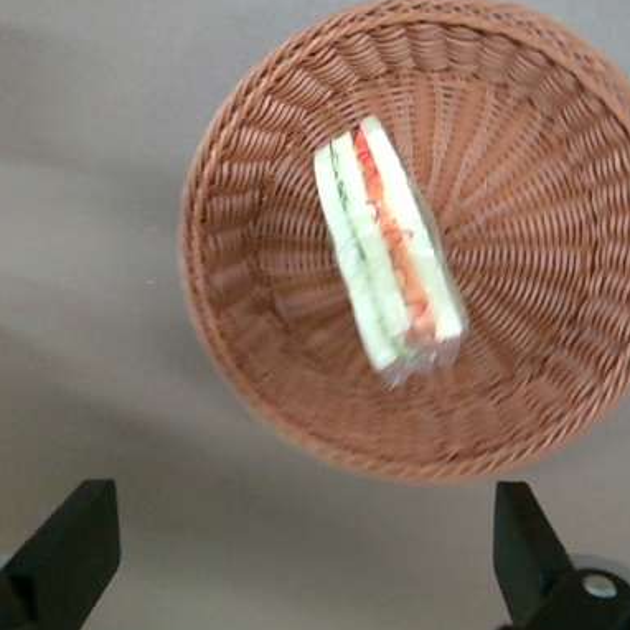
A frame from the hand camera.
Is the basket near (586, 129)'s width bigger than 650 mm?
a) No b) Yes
a) No
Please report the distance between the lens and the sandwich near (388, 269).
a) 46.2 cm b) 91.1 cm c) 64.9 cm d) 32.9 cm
d) 32.9 cm
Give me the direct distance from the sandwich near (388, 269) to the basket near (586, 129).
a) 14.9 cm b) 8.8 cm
a) 14.9 cm
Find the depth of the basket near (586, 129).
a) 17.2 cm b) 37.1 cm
b) 37.1 cm
